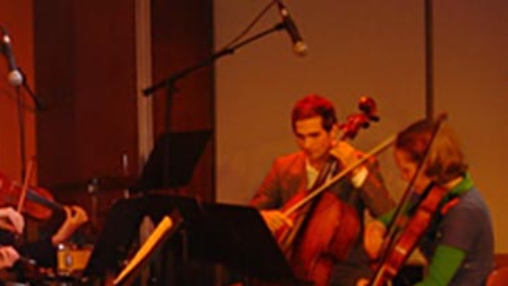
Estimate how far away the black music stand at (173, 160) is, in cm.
698.0
